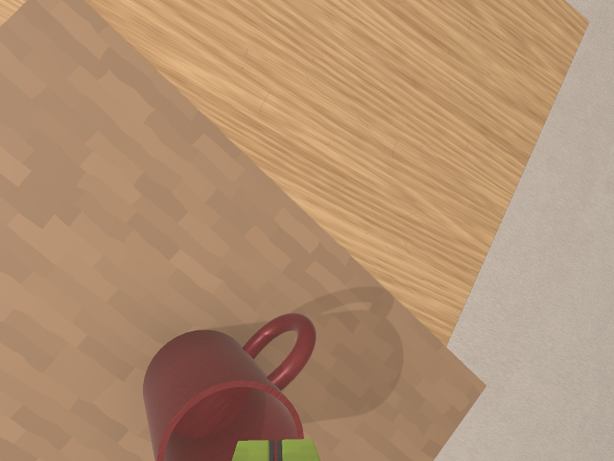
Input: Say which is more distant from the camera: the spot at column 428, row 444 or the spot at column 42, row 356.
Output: the spot at column 428, row 444
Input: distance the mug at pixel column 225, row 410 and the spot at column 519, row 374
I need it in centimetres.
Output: 153.1 centimeters
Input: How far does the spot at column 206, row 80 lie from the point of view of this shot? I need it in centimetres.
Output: 29.5 centimeters
